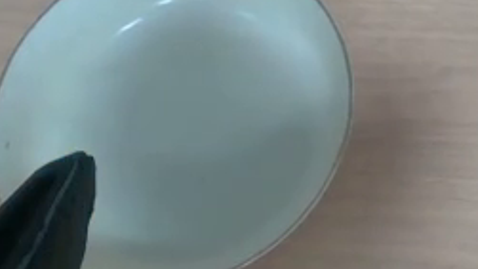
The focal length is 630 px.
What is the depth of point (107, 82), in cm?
24.5
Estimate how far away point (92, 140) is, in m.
0.236
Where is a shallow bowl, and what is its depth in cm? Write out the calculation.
Pixel: (168, 119)
Endpoints: (53, 2), (294, 227)
Size in the image = √((294 − 53)² + (227 − 2)²) = 330 px
Actual size ≈ 12.4 cm
Depth = focal length × actual size / size in the image = 630 × 12.4 / 330 = 23.7 cm
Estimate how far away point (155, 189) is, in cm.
22.5
